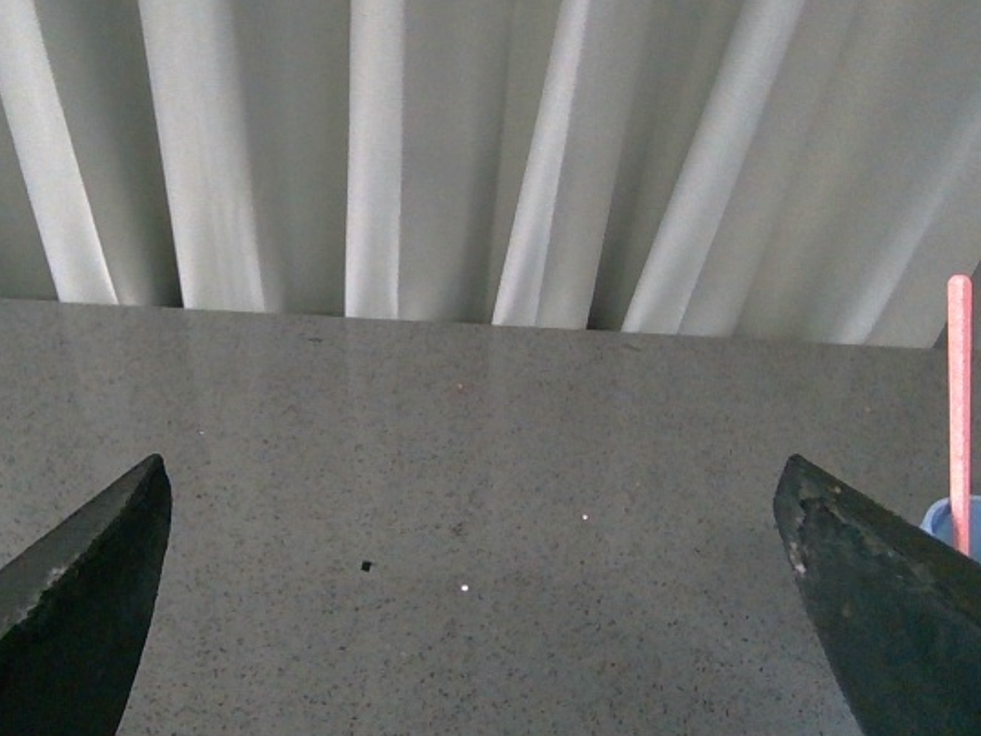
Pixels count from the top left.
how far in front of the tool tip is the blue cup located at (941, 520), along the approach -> The blue cup located at (941, 520) is 17.3 centimeters ahead.
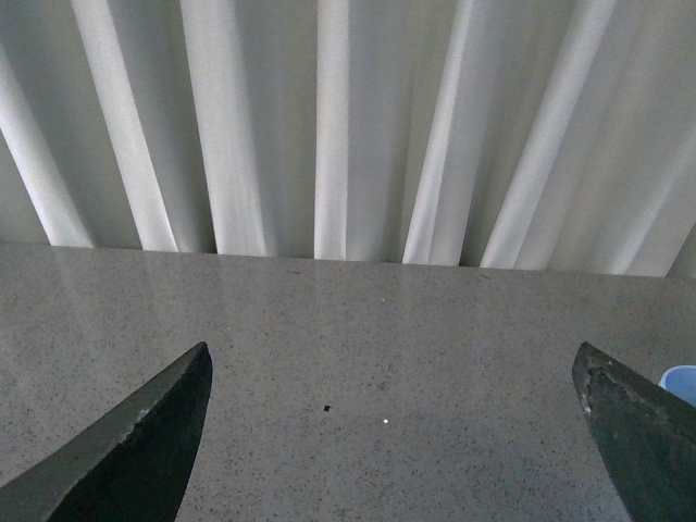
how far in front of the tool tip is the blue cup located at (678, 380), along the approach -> The blue cup located at (678, 380) is 17.4 centimeters ahead.
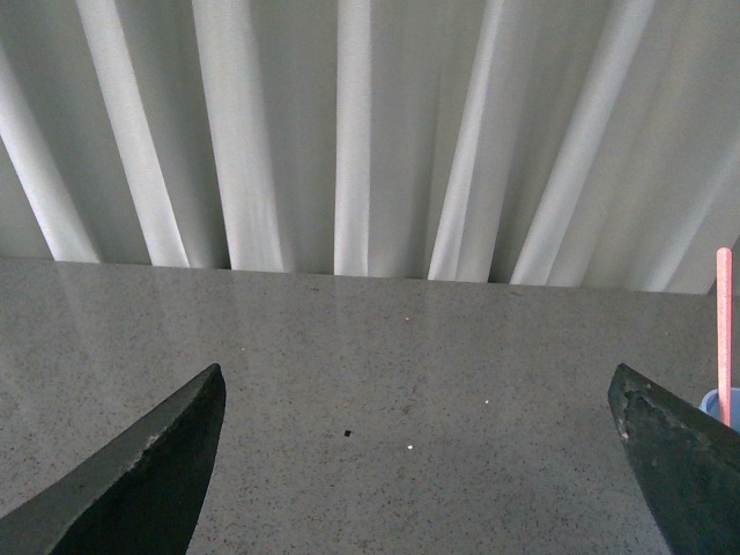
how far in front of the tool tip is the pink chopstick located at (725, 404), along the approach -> The pink chopstick located at (725, 404) is 14.9 centimeters ahead.
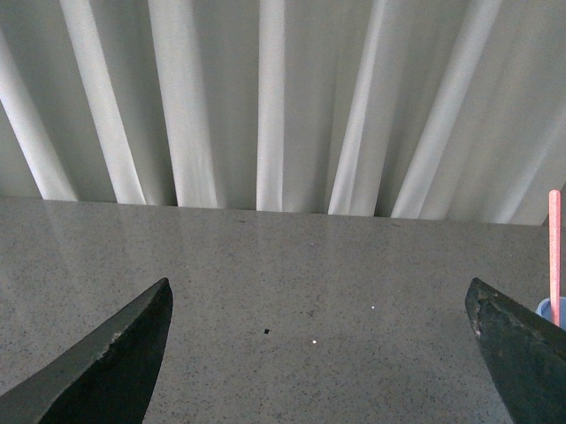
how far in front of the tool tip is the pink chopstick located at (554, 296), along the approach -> The pink chopstick located at (554, 296) is 16.0 centimeters ahead.
